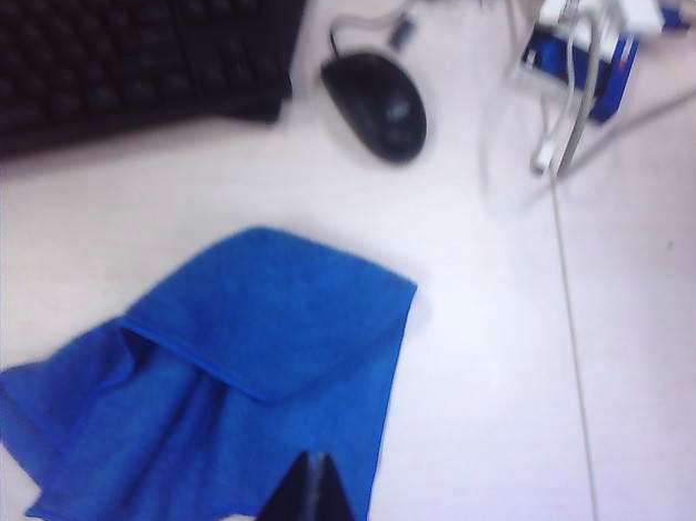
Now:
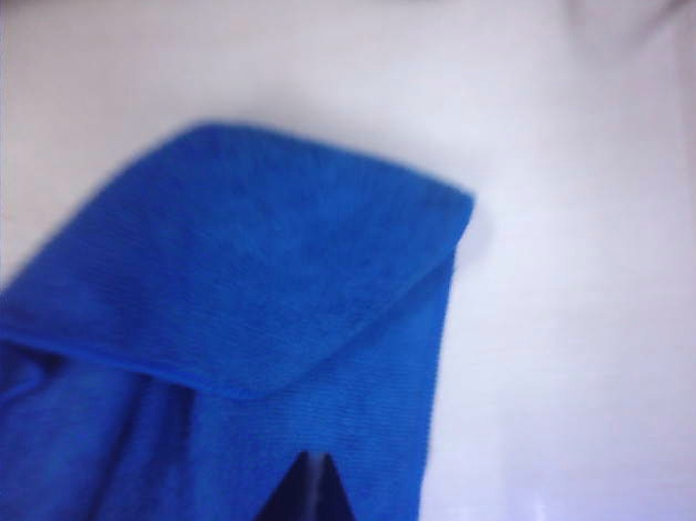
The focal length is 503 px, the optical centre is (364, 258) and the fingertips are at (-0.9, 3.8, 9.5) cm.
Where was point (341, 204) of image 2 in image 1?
[334, 280]
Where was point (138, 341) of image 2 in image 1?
[204, 346]
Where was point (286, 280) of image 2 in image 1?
[295, 321]
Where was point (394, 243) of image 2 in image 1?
[365, 307]
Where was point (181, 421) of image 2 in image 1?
[213, 416]
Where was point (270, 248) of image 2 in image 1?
[287, 300]
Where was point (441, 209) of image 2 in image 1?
[396, 289]
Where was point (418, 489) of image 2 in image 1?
[370, 487]
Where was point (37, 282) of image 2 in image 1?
[154, 300]
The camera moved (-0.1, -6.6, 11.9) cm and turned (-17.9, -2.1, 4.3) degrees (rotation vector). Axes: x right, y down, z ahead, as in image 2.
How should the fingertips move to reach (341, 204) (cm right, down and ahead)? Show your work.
Same point in image 1: (334, 280)
Lens distortion: small
With the camera's turn undone = (334, 280) rotated by (17.9, 2.1, -4.3) degrees = (348, 121)
Shift in y = 121 − 204 = -83 px
Pixels from centre = 121 − 258 = -137 px
Depth = (focal length × move down − pixels from centre × move ahead) ÷ shift = (503 × (-6.6) − (-137) × 11.9) ÷ (-83) = (-3319.8 − (-1630.3)) ÷ (-83) = -1689.5 ÷ (-83) = 20.4 cm
Right of the camera = (x − centre x) × depth ÷ focal length = (341 − 364) × 20.4 ÷ 503 = -0.9 cm
Down from the camera = (y − centre y) × depth ÷ focal length = (204 − 258) × 20.4 ÷ 503 = -2.2 cm
From the fingertips = (right, down, depth) − fingertips = (-0.9, -2.2, 20.4) − (-0.9, 3.8, 9.5) = (0.0, -6.0, 10.9) cm
Between the fingers? no
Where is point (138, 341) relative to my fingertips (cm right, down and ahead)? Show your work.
Same point in image 1: (204, 346)
Lens distortion: small
With the camera's turn undone = (204, 346) rotated by (17.9, 2.1, -4.3) degrees = (227, 198)
Shift in y = 198 − 341 = -143 px
Pixels from centre = 198 − 258 = -60 px
Depth = (focal length × move down − pixels from centre × move ahead) ÷ shift = (503 × (-6.6) − (-60) × 11.9) ÷ (-143) = (-3319.8 − (-714)) ÷ (-143) = -2605.8 ÷ (-143) = 18.2 cm
Right of the camera = (x − centre x) × depth ÷ focal length = (138 − 364) × 18.2 ÷ 503 = -8.2 cm
Down from the camera = (y − centre y) × depth ÷ focal length = (341 − 258) × 18.2 ÷ 503 = 3.0 cm
From the fingertips = (right, down, depth) − fingertips = (-8.2, 3.0, 18.2) − (-0.9, 3.8, 9.5) = (-7.3, -0.8, 8.7) cm
Between the fingers? no
